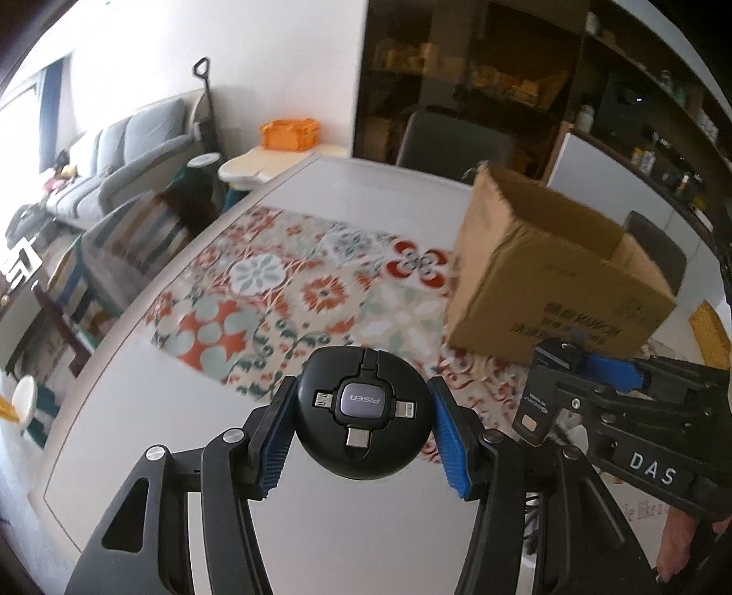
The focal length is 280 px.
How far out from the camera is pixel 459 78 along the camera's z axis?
77.1cm

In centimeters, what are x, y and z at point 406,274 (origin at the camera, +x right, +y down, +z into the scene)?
(5.4, -4.6, 34.7)

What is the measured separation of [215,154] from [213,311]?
4.499 ft

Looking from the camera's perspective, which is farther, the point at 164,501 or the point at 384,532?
the point at 384,532

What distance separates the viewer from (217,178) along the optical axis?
1.224 metres

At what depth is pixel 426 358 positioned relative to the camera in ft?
0.882

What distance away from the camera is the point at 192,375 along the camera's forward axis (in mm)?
228

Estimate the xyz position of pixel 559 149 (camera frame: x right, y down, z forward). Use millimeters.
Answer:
(738, -608, 732)

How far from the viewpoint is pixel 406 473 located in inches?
7.68

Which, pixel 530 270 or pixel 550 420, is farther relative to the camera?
pixel 530 270

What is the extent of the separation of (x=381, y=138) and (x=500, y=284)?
1.148m

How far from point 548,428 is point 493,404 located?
10.7cm

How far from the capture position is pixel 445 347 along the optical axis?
0.278 metres

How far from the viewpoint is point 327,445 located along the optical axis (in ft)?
0.291

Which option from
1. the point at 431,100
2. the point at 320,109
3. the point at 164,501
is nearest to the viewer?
the point at 164,501

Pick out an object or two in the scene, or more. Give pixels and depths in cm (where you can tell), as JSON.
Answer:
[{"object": "white table", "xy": [160, 412], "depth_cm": 19.9}, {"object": "round black multi-plug cable reel", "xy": [363, 414]}]

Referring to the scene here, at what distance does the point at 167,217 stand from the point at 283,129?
3.779 feet

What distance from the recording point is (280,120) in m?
1.326
